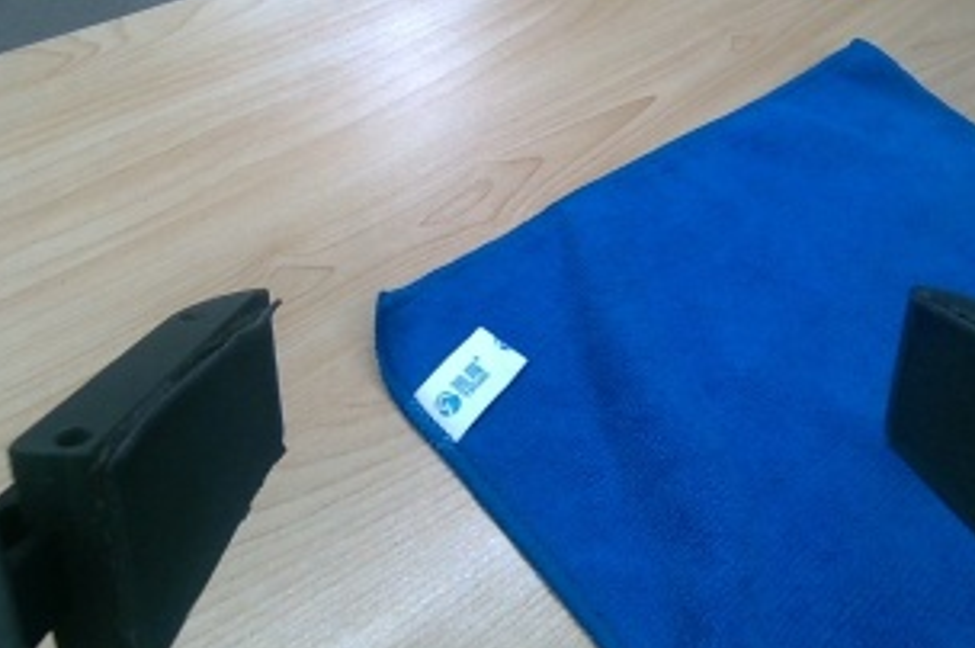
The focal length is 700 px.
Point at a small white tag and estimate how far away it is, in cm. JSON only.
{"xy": [485, 364], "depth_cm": 22.8}
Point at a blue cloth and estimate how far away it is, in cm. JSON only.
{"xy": [687, 479], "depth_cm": 20.8}
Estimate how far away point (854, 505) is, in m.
0.208
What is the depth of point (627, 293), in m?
0.251
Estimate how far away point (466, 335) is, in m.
0.234
